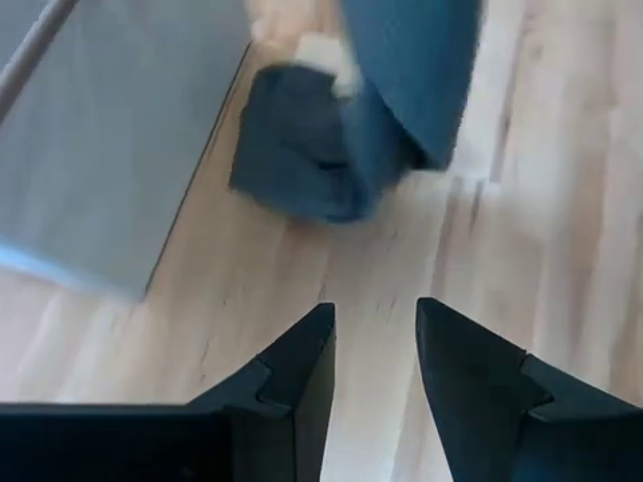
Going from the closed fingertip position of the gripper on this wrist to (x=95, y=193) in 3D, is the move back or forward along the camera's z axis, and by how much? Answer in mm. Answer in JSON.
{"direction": "forward", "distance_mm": 164}

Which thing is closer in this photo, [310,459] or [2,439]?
[2,439]

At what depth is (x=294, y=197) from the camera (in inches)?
13.89

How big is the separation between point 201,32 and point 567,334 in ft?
1.242

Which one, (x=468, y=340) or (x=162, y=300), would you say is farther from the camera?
(x=162, y=300)

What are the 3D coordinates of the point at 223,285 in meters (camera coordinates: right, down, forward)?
(-0.082, 0.038, 0.368)

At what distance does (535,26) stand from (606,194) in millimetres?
191

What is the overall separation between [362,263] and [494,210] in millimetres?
124

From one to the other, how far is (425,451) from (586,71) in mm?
379

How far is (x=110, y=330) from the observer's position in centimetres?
36.4

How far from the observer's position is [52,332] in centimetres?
36.8

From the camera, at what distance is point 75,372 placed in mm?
356

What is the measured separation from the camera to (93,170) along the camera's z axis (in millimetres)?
265

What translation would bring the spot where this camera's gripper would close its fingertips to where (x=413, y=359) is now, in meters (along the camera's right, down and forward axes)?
(0.057, 0.073, 0.227)

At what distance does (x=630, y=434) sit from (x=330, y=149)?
0.328 metres

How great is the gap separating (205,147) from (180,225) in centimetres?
7.9

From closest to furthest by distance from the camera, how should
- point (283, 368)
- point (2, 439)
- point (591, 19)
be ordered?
point (2, 439)
point (283, 368)
point (591, 19)

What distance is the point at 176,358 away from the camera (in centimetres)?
35.3

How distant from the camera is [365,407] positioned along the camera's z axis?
1.076 feet

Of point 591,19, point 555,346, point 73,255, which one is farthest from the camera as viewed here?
point 591,19

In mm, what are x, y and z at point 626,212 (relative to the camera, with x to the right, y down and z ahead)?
(263, -25, 360)

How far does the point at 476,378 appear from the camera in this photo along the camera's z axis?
0.234ft

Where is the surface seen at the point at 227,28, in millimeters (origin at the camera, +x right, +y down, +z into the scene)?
(-84, -190, 393)

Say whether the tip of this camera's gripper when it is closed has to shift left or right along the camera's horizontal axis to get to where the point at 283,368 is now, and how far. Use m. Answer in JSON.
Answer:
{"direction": "left", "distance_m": 0.021}

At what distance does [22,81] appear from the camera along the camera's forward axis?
20.2 cm

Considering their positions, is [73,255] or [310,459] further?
[73,255]

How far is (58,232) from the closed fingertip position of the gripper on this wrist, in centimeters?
21.6
